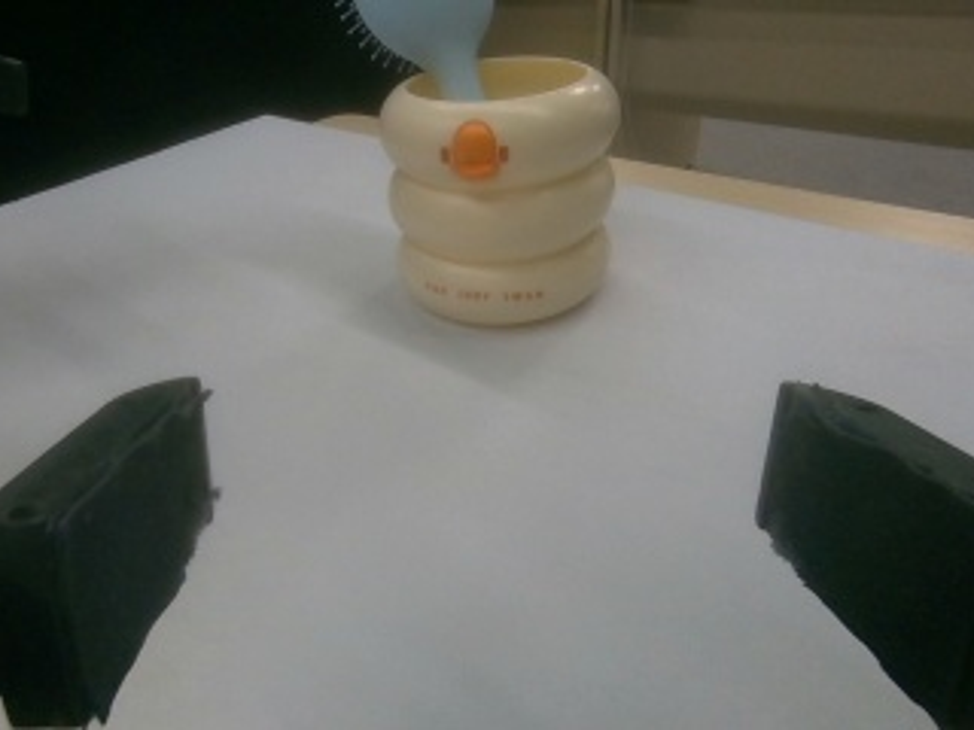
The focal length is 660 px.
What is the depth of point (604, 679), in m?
0.17
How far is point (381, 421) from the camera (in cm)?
26.0
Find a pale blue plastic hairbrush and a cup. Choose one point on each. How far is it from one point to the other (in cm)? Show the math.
Pale blue plastic hairbrush: pixel (430, 31), depth ≈ 28.0 cm
Cup: pixel (500, 177), depth ≈ 25.6 cm
Offset across the image ≈ 7.4 cm
Depth offset = 28.0 - 25.6 = 2.4 cm
Total distance = √(offset across the image² + depth offset²) = √(7.4² + 2.4²) = 7.8 cm
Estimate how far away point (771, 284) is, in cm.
31.2
